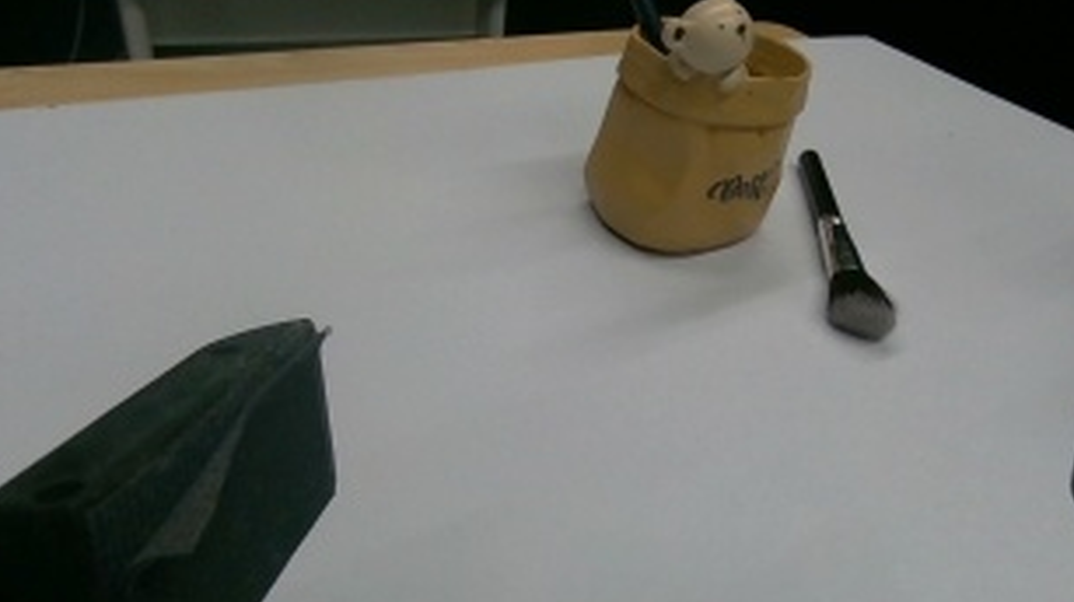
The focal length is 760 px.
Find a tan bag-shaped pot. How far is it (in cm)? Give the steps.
Pixel: (683, 162)
Edges: (608, 109), (781, 167)
Size in pixels = sqrt((781 - 608)^2 + (167 - 109)^2) = 182 px
Real size: about 7.5 cm
Depth = focal length * real size / size in pixels = 760 * 7.5 / 182 = 31.3 cm
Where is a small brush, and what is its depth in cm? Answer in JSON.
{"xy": [858, 306], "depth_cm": 29.1}
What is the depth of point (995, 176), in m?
0.456
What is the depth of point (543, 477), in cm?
21.5
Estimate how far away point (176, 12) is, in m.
1.460
